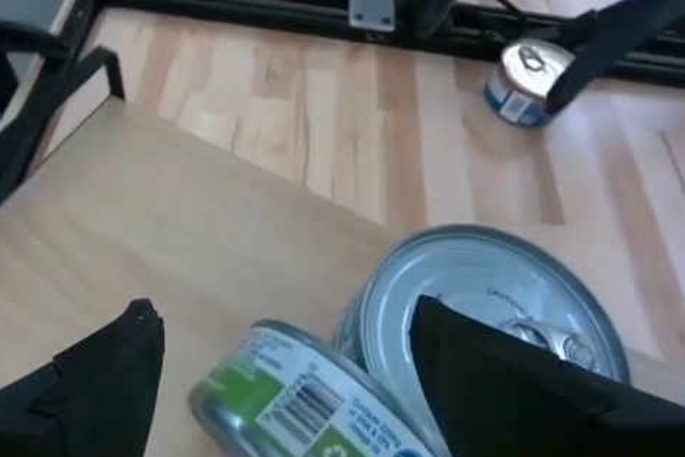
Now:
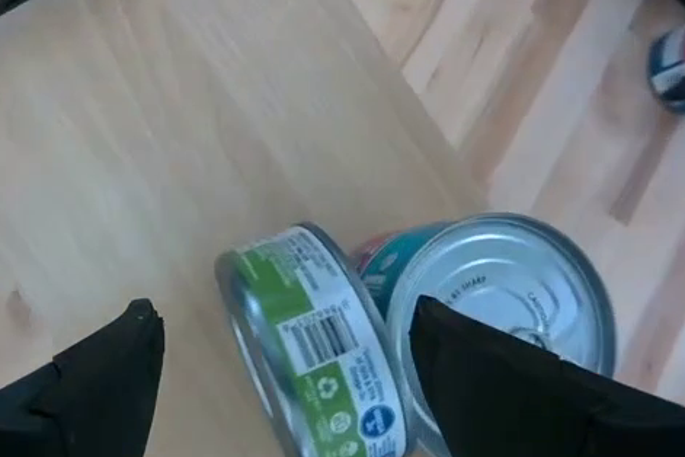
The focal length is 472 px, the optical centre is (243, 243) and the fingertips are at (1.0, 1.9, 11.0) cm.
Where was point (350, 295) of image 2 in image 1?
[314, 356]
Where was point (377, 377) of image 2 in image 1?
[380, 422]
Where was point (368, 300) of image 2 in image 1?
[340, 358]
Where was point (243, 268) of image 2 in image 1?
[210, 389]
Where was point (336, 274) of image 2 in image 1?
[293, 346]
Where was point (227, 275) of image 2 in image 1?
[201, 405]
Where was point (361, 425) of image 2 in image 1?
out of view
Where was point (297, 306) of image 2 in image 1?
[269, 393]
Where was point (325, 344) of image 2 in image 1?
[310, 414]
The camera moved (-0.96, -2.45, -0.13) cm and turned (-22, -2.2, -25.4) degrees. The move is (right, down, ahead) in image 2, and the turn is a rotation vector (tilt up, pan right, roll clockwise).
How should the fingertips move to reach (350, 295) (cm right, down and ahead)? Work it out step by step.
In image 1: (314, 356)
Lens distortion: small
With the camera's turn undone = (314, 356) rotated by (22, 2.2, 25.4) degrees = (315, 201)
Parallax in y = 201 - 295 = -94 px
Pixels from centre = 201 - 243 = -42 px
Depth = (focal length · move down - pixels from centre · move ahead) / parallax = (472 · (-2.45) - (-42) · (-0.13)) / (-94) = (-1156.4 - 5.46) / (-94) = -1161.86 / (-94) = 12.4 cm
Right of the camera = (x - centre x) · depth / focal length = (350 - 243) · 12.4 / 472 = 2.8 cm
Down from the camera = (y - centre y) · depth / focal length = (295 - 243) · 12.4 / 472 = 1.4 cm
Offset = (right, down, depth) - fingertips = (2.8, 1.4, 12.4) - (1.0, 1.9, 11.0) = (1.8, -0.5, 1.4) cm
Between the fingers? no
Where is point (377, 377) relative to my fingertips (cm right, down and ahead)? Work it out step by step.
In image 1: (380, 422)
Lens distortion: small
With the camera's turn undone = (380, 422) rotated by (22, 2.2, 25.4) degrees = (341, 280)
Parallax in y = 280 - 377 = -97 px
Pixels from centre = 280 - 243 = 37 px
Depth = (focal length · move down - pixels from centre · move ahead) / parallax = (472 · (-2.45) - 37 · (-0.13)) / (-97) = (-1156.4 - (-4.81)) / (-97) = -1151.59 / (-97) = 11.9 cm
Right of the camera = (x - centre x) · depth / focal length = (377 - 243) · 11.9 / 472 = 3.4 cm
Down from the camera = (y - centre y) · depth / focal length = (377 - 243) · 11.9 / 472 = 3.4 cm
Offset = (right, down, depth) - fingertips = (3.4, 3.4, 11.9) - (1.0, 1.9, 11.0) = (2.4, 1.5, 0.9) cm
Between the fingers? no
